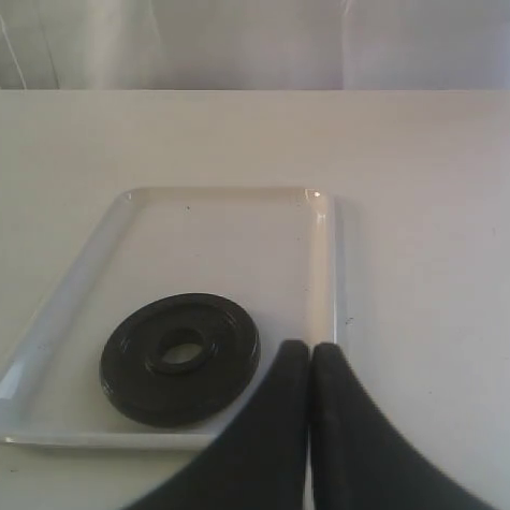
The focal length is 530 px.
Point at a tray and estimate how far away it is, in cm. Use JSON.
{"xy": [250, 246], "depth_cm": 42.7}
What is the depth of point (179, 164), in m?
0.54
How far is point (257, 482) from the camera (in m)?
0.06
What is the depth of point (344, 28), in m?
0.66
